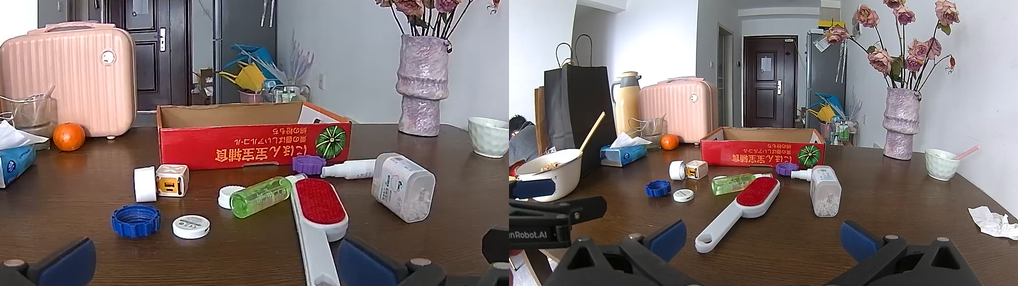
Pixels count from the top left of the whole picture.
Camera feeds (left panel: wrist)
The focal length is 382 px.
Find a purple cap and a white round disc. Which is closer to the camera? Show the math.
Purple cap: at (306, 165), depth ≈ 57.0 cm
White round disc: at (189, 227), depth ≈ 40.4 cm
Depths: 40.4 < 57.0
Answer: white round disc
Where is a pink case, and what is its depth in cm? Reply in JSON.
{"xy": [66, 76], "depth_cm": 74.1}
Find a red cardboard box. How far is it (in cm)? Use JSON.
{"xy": [254, 143], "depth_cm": 60.7}
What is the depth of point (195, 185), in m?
0.544
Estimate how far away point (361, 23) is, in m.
1.591
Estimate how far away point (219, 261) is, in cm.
35.4
